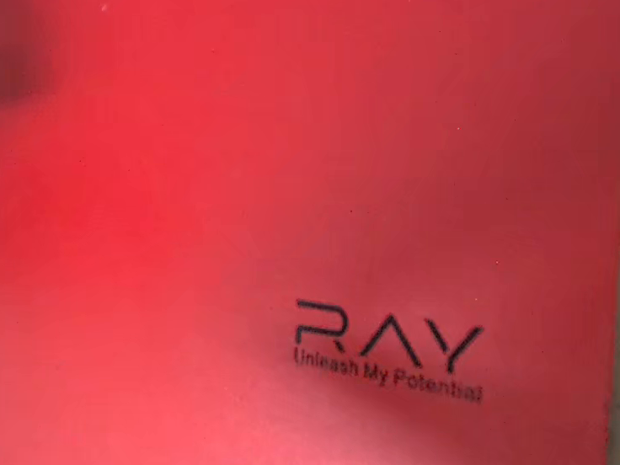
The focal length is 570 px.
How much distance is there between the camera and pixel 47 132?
0.188m

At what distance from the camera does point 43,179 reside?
18.9 centimetres

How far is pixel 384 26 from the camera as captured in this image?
115 mm

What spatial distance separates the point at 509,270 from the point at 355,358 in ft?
0.120

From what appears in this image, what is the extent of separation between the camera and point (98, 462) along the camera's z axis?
0.169 meters

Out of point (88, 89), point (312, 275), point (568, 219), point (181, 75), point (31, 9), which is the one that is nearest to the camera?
point (568, 219)

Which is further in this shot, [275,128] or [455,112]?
[275,128]

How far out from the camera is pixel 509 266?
0.102 m

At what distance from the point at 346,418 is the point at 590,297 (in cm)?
5.4

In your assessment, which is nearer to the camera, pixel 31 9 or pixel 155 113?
pixel 155 113

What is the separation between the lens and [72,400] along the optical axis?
178mm

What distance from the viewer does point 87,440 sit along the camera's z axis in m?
0.173

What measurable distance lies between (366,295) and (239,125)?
1.98 inches

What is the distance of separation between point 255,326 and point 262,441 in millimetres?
25

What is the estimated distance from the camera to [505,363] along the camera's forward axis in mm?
102

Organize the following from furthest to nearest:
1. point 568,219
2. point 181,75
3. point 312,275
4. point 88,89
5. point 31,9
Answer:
point 31,9
point 88,89
point 181,75
point 312,275
point 568,219

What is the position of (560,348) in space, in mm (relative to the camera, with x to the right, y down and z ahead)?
(43, 19, 97)

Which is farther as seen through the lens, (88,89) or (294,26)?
(88,89)

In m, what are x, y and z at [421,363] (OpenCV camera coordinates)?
(0.022, 0.024, 0.111)

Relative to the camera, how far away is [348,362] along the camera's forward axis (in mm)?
120

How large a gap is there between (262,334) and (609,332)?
0.241 ft

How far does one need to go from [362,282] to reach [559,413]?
43mm

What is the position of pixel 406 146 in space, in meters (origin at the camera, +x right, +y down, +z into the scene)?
(0.019, -0.016, 0.113)
